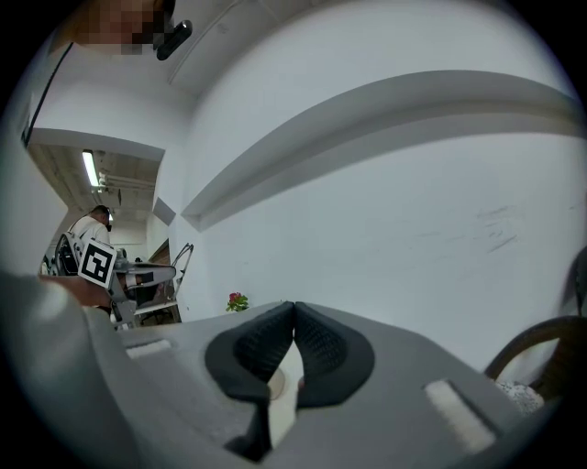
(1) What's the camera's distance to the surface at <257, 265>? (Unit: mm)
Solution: Maybe 672 millimetres.
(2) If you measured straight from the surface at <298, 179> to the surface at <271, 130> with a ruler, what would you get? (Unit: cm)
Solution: Looks like 21.6 centimetres.
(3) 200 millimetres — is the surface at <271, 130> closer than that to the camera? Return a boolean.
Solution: False
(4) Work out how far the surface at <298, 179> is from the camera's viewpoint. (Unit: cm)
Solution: Around 55.2 centimetres.
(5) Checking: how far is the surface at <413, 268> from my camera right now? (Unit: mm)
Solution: Depth: 342 millimetres.
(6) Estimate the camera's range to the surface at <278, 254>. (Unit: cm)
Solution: I'd say 60.2 centimetres.
